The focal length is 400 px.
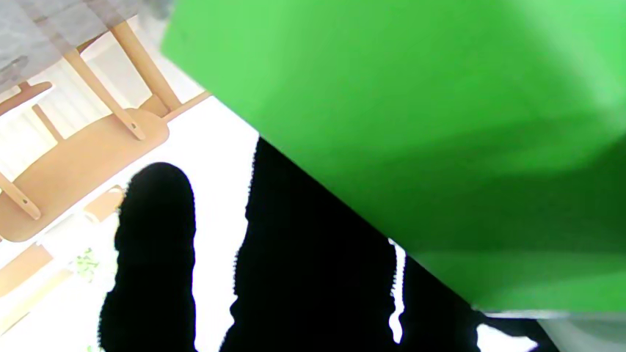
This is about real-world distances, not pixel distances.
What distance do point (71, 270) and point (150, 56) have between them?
0.229 m

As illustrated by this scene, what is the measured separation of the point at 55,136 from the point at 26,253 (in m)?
0.113

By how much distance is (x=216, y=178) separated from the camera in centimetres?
43.8

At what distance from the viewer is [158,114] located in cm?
43.9

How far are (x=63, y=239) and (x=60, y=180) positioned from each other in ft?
0.188

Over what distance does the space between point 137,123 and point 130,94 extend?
0.033m

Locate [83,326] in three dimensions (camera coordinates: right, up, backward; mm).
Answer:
(-211, -140, -390)

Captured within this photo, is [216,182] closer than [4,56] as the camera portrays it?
No

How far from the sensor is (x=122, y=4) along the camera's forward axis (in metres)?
0.397

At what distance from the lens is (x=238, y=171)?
0.443 m

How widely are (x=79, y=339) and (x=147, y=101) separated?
0.781 ft

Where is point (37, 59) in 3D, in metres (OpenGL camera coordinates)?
(-0.249, 0.106, -0.388)

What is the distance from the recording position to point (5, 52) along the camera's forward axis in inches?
13.25

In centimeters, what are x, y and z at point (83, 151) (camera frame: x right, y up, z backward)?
(-22.5, 2.4, -41.7)

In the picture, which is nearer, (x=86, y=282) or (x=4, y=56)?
(x=4, y=56)

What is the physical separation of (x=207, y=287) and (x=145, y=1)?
0.299 meters

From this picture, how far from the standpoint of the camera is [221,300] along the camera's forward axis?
1.356 feet

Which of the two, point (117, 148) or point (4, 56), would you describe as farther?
point (117, 148)

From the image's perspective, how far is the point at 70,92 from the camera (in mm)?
427

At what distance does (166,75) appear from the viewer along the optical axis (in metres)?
0.447

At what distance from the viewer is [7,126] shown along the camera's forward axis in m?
0.409
